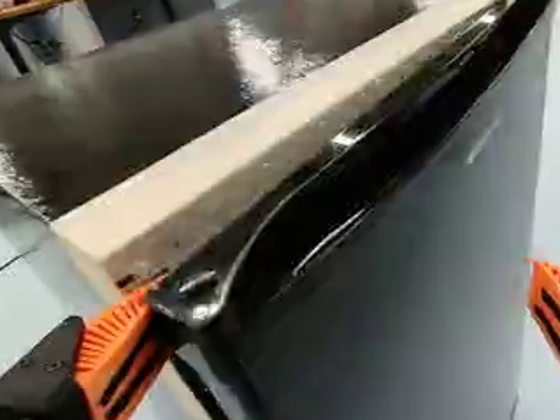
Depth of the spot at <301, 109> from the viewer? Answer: 22.9 cm.
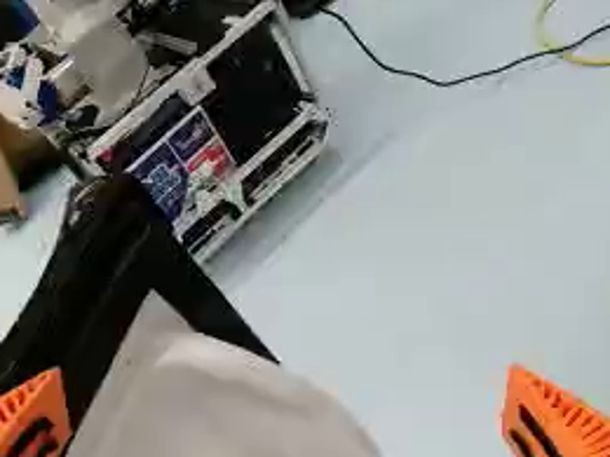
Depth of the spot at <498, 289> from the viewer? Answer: 106.1 cm.
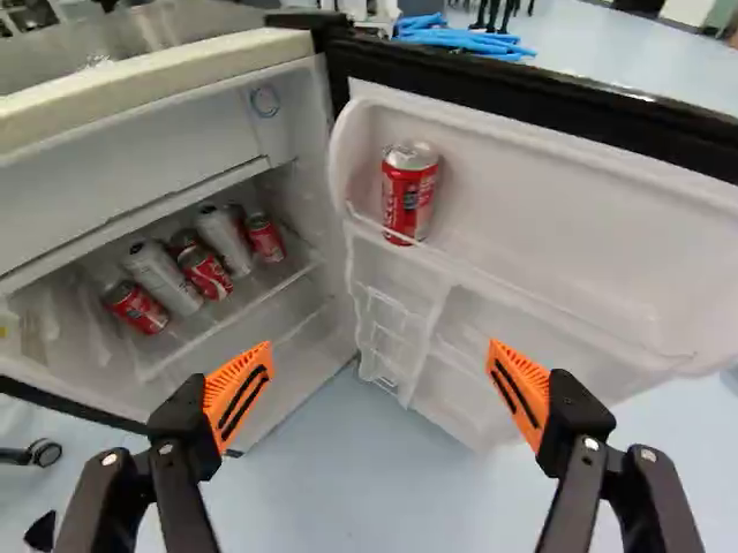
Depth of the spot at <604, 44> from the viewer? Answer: 310.1 cm.
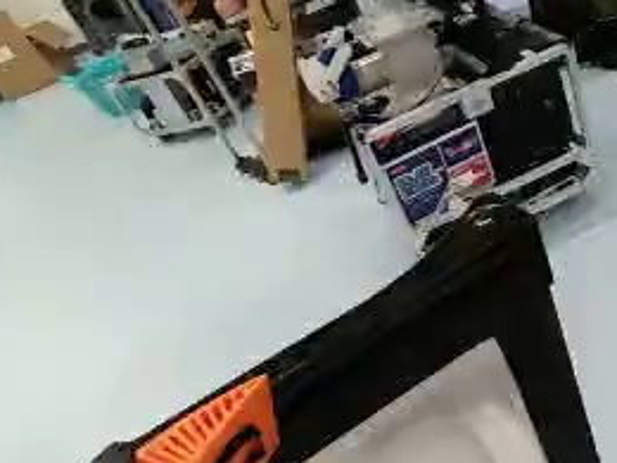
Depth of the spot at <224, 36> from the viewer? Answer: 319.2 cm.
